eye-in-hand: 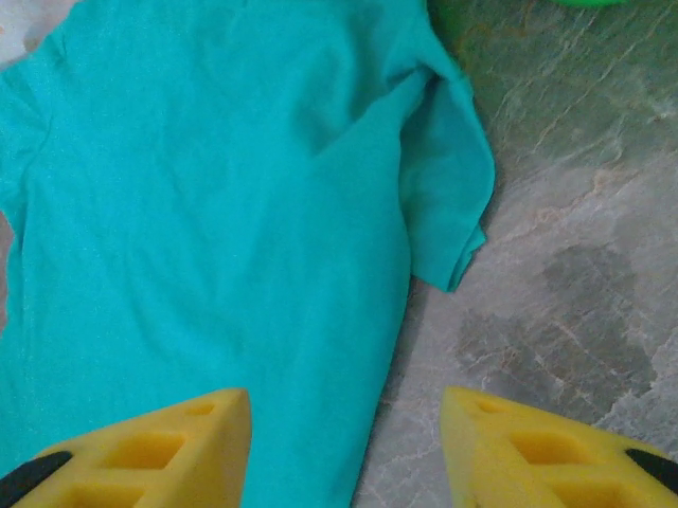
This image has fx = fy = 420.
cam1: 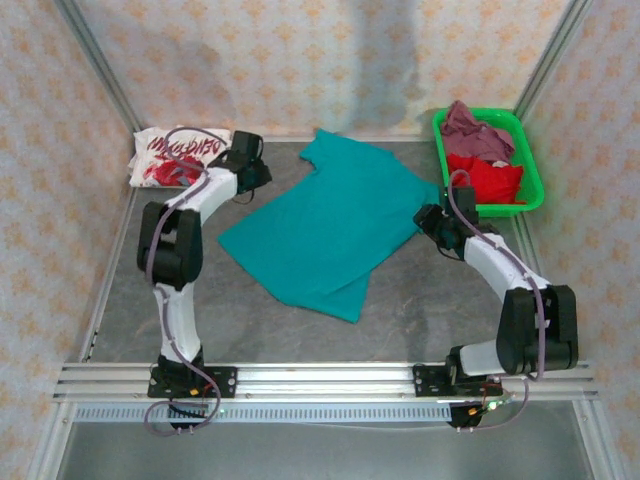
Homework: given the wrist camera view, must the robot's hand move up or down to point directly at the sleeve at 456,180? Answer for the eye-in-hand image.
Up.
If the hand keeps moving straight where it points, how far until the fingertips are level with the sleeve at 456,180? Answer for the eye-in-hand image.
About 0.103 metres.
